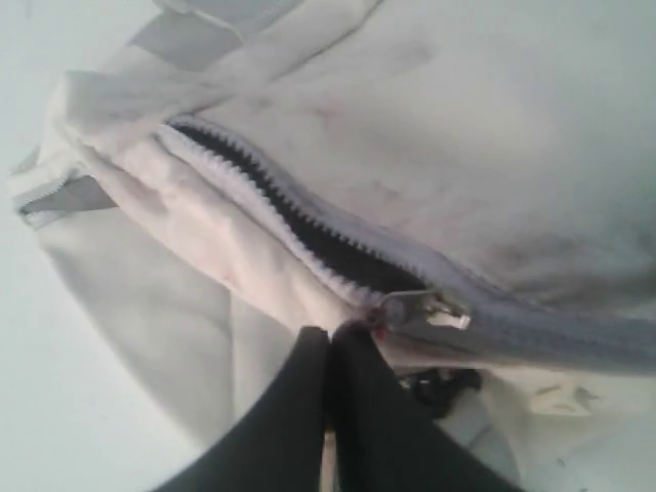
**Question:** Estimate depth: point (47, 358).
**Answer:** 309 mm

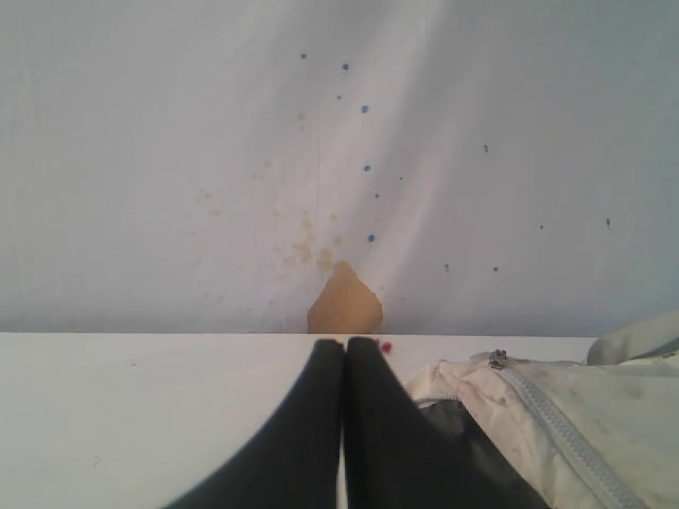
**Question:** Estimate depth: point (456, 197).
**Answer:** 755 mm

